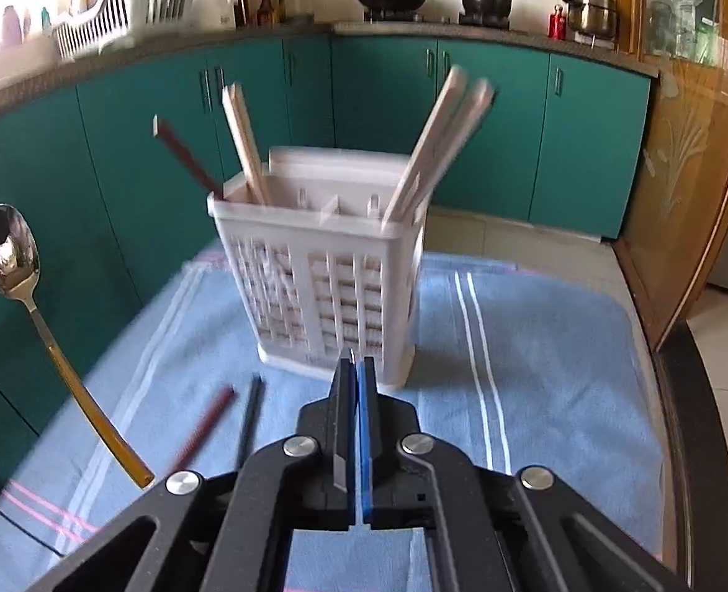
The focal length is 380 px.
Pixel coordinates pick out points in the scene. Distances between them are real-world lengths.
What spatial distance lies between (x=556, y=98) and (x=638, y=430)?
1.312m

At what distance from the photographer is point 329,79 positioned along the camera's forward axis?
1.347 metres

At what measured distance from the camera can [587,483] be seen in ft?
0.751

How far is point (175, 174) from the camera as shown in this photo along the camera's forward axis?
748 mm

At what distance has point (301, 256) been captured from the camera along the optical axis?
9.63 inches

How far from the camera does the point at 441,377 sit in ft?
1.051

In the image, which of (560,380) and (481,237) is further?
(481,237)

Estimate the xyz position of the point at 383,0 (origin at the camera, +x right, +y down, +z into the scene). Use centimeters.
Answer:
(8.7, -119.6, 121.8)

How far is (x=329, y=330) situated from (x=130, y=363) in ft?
0.721

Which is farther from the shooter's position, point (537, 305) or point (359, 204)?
point (537, 305)

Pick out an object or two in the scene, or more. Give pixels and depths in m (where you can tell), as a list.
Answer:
- white slotted caddy [326,293]: 0.261 m
- red chopstick [205,422]: 0.286 m
- blue striped cloth [537,341]: 0.339 m
- black chopstick [248,417]: 0.293 m
- gold-handled spoon [12,258]

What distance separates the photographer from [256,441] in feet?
0.903

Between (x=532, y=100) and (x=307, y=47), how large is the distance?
33.12 inches

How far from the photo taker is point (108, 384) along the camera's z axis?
0.308m

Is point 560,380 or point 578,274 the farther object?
point 578,274

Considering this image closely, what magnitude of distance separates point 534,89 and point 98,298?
147.8 centimetres

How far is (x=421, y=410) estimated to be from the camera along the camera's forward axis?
0.297 metres

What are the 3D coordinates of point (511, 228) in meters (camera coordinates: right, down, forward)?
(0.620, -0.275, 1.502)
